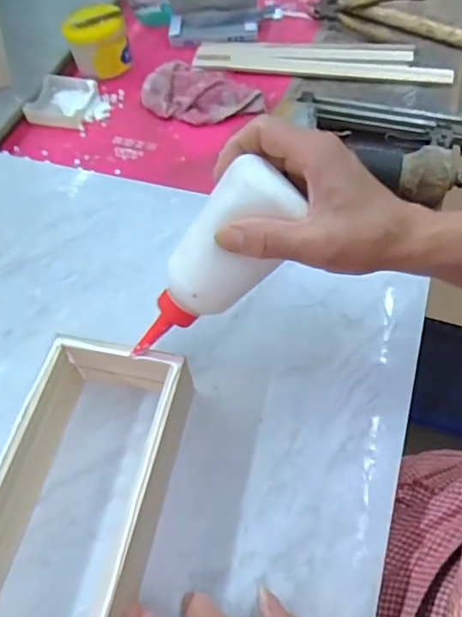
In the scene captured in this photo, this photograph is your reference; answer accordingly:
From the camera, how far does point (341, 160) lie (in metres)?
0.299

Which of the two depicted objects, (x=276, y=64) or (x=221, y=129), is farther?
(x=276, y=64)

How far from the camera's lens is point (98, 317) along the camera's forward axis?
1.513 feet

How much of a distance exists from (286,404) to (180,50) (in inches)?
21.49

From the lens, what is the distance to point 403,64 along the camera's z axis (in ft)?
2.092

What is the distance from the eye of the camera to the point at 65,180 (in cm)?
55.1

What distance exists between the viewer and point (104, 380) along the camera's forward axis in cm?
40.9

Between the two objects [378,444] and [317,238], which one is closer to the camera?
[317,238]

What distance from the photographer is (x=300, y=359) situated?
0.418 m

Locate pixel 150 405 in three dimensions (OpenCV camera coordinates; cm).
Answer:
(-6.4, 7.7, 40.1)

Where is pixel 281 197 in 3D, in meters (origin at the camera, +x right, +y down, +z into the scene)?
(0.029, -0.064, 0.293)

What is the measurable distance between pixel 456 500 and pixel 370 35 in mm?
600

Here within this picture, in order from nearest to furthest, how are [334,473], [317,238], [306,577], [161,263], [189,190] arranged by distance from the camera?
[317,238]
[306,577]
[334,473]
[161,263]
[189,190]

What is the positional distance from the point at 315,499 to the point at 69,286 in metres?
0.290

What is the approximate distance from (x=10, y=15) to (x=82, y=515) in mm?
743

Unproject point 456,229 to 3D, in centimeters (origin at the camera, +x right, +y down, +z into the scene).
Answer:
(13.6, -4.7, 30.2)

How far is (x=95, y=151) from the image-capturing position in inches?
23.96

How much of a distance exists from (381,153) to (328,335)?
201 mm

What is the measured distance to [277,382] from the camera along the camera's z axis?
40.6cm

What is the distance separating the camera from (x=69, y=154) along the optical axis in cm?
61.2

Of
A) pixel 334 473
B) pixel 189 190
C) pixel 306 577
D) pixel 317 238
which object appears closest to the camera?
pixel 317 238

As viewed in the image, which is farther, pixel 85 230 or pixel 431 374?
pixel 431 374

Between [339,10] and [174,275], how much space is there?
578 millimetres
